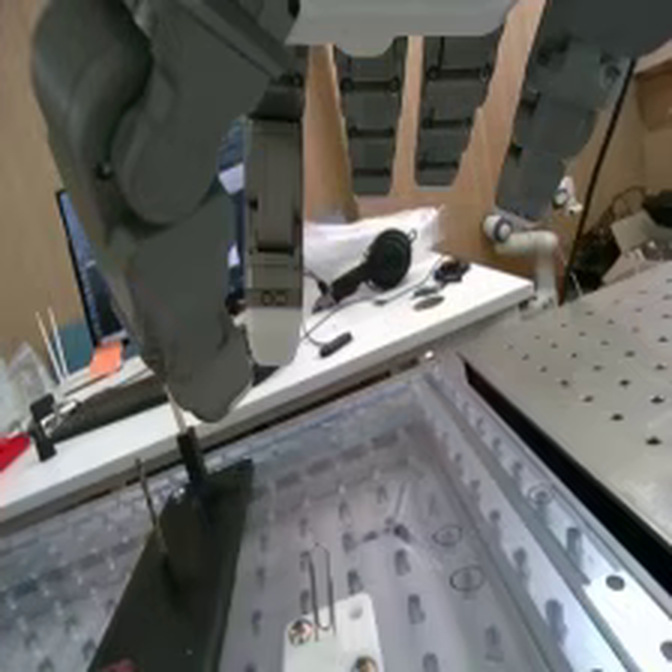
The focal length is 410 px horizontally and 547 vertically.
**Range to the surface at (x=328, y=559)? (in m)**
0.221

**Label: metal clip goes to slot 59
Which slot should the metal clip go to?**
The metal clip should go to slot 59.

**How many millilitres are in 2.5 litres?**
2500 millilitres

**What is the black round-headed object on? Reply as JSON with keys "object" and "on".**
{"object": "black round-headed object", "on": "white table"}

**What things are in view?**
Grey robot fingers, a white table, a black round-headed object, cables, a clear plastic surface, a perforated metal panel.

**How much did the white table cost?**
Can't tell from the photo.

